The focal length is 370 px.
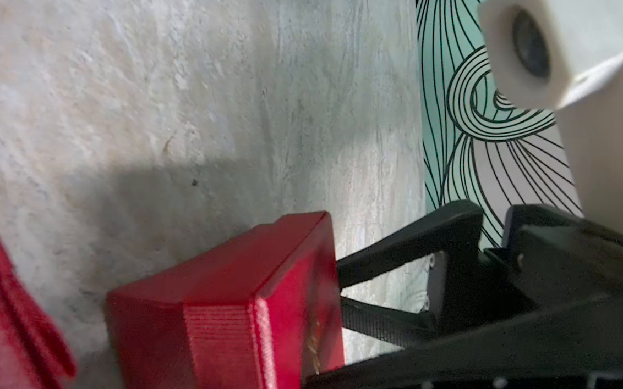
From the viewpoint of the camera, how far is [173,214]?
11.8 cm

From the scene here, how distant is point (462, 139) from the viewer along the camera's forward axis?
0.58 metres

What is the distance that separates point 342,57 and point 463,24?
13.53 inches

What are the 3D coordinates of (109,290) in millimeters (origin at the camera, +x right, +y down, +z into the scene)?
(-56, 25, 93)

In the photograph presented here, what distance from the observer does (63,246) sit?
3.26 inches

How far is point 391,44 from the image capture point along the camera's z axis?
0.39 m

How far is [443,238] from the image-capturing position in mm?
169

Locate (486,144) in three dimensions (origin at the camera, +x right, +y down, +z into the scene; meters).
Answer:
(0.230, -0.057, 0.568)

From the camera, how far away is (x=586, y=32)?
0.347ft

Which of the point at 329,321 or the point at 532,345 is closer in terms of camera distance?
the point at 532,345

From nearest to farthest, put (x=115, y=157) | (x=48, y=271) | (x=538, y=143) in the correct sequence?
(x=48, y=271) < (x=115, y=157) < (x=538, y=143)

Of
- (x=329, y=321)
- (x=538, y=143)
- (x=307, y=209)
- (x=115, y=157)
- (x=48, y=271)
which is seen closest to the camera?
(x=48, y=271)

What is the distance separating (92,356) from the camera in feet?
0.28

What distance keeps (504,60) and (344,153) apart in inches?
5.69

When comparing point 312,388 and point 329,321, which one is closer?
point 312,388

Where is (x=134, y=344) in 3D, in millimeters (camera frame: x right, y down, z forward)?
(-46, 36, 85)

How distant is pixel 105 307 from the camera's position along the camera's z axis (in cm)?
9.2

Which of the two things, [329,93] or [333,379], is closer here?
[333,379]

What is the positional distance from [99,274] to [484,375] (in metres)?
0.10

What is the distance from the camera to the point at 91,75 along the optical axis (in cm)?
9.5

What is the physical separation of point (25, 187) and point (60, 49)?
0.04 metres

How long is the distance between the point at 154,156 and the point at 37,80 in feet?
0.12

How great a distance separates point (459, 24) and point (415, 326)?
469mm
